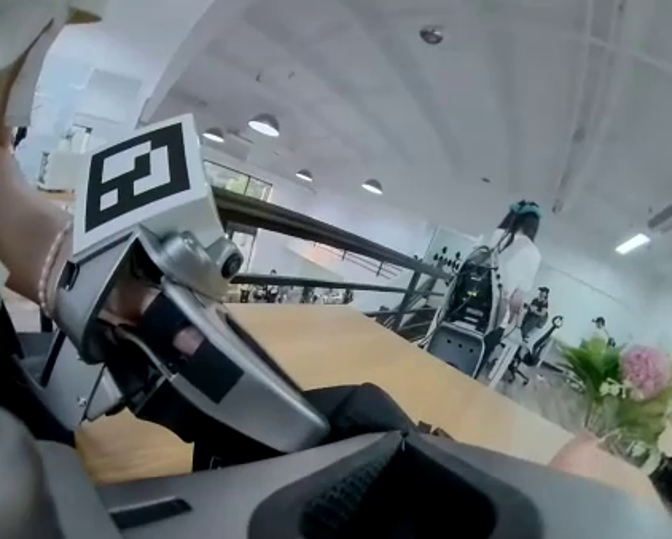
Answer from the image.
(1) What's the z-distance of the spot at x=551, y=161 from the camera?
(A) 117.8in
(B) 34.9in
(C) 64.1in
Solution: A
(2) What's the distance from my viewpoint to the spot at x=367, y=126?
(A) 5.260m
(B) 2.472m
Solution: A
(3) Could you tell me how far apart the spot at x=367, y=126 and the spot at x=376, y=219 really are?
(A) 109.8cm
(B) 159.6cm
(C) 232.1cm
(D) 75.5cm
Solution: C
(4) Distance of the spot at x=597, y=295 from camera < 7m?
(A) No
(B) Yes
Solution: B
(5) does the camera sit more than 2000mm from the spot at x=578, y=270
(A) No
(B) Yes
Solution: B
